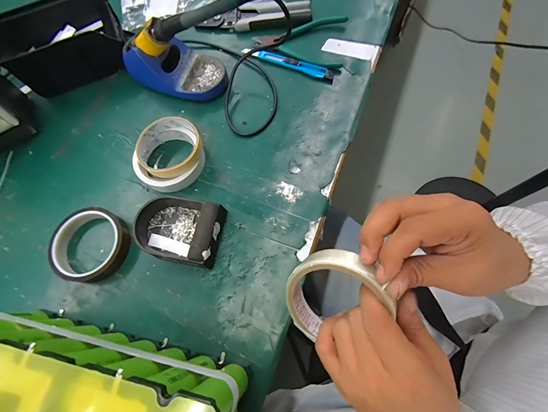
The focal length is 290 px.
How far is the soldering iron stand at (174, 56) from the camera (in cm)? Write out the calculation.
Opposite edges: (131, 38), (219, 96)
True span parallel to the image plane ≈ 15.5 cm
Span in the image = sqrt((219 - 131)^2 + (96 - 38)^2) = 105 px
Depth = focal length * true span / span in the image = 290 * 15.5 / 105 = 42.8 cm
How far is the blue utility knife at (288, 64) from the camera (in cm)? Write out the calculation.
Opposite edges: (254, 52), (333, 77)
True span parallel to the image plane ≈ 13.1 cm
Span in the image = sqrt((333 - 254)^2 + (77 - 52)^2) = 83 px
Depth = focal length * true span / span in the image = 290 * 13.1 / 83 = 45.8 cm
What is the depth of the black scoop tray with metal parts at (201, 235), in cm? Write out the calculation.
Opposite edges: (133, 223), (219, 241)
True span parallel to the image plane ≈ 10.8 cm
Span in the image = sqrt((219 - 133)^2 + (241 - 223)^2) = 88 px
Depth = focal length * true span / span in the image = 290 * 10.8 / 88 = 35.6 cm
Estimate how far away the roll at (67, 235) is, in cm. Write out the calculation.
Opposite edges: (48, 245), (130, 244)
True span parallel to the image plane ≈ 10.3 cm
Span in the image = sqrt((130 - 48)^2 + (245 - 244)^2) = 82 px
Depth = focal length * true span / span in the image = 290 * 10.3 / 82 = 36.4 cm
